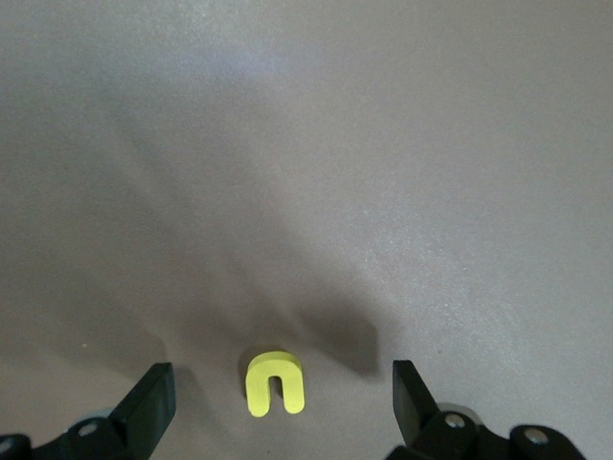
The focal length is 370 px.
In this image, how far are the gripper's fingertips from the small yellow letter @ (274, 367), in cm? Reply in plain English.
Estimated at 1.6 cm.
